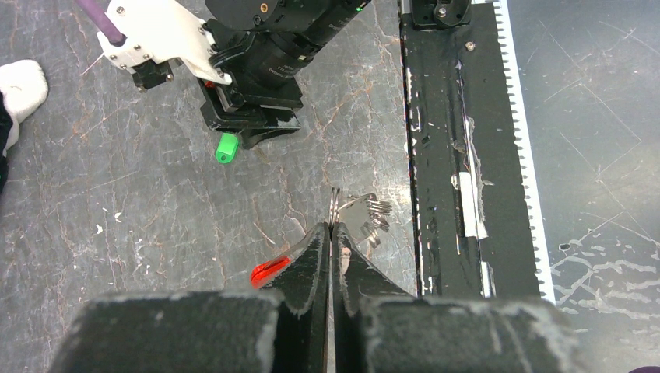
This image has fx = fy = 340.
Input: Tell me how far into the scene pixel (33, 245) sits, measured from the camera.
Output: 37.8 cm
Input: Tell me how far into the scene pixel (500, 137) sits, measured from the camera.
Output: 36.9 cm
Input: Tell me how far into the scene pixel (215, 222) sits, measured from the camera.
Output: 37.0 cm
Input: Tell me how far into the scene pixel (185, 202) sits, measured from the camera.
Output: 37.8 cm
Input: Tell me how far into the scene pixel (389, 245) sits, measured from the camera.
Output: 35.1 cm
